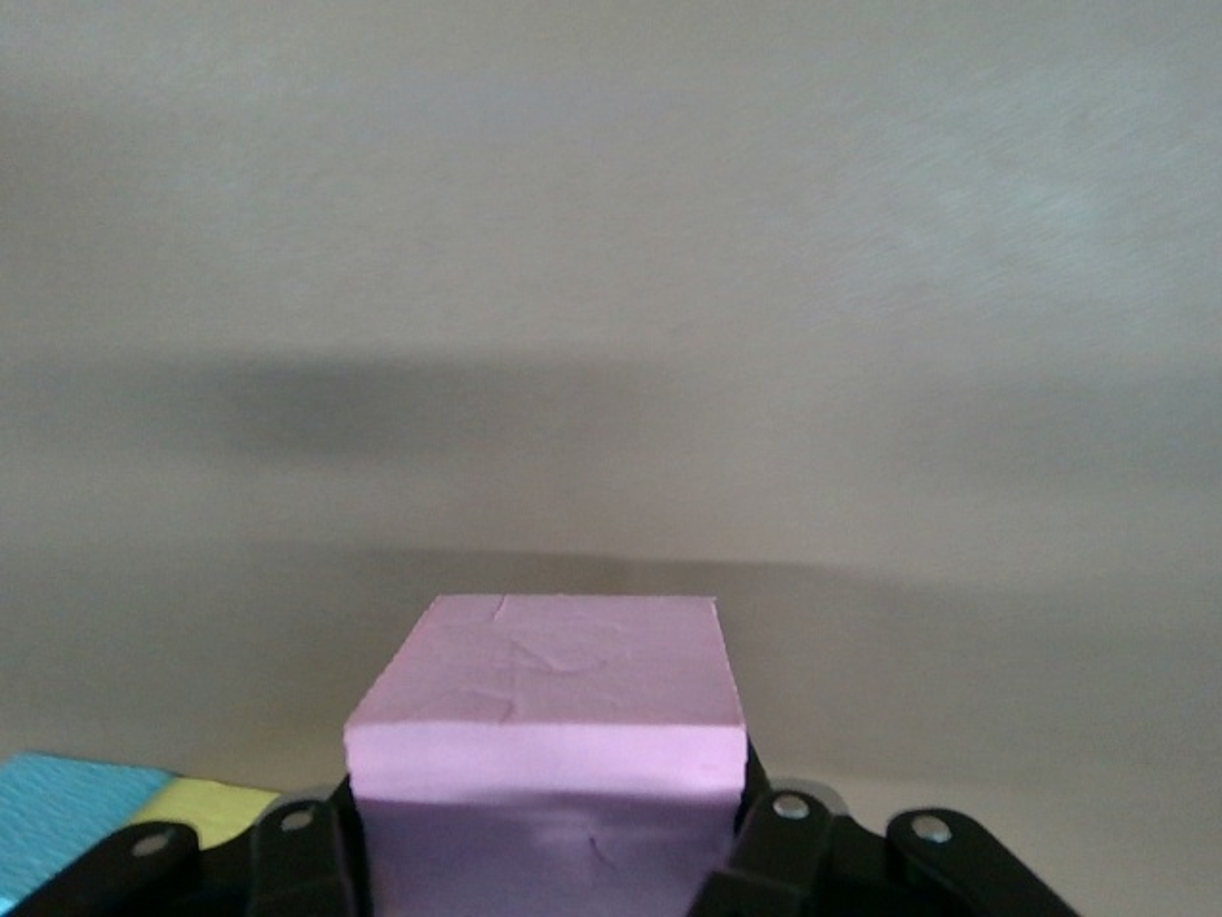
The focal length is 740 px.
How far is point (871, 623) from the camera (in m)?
0.218
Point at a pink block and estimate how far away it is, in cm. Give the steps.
Pixel: (548, 744)
Edges: (348, 756), (745, 756)
Apparent size = 745 - 348 = 397 px
Actual size: about 5.9 cm
Depth = focal length * actual size / apparent size = 740 * 5.9 / 397 = 11.0 cm
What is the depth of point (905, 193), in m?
0.193
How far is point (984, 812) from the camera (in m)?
0.227
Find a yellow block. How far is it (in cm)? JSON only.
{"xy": [218, 810], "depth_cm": 24.0}
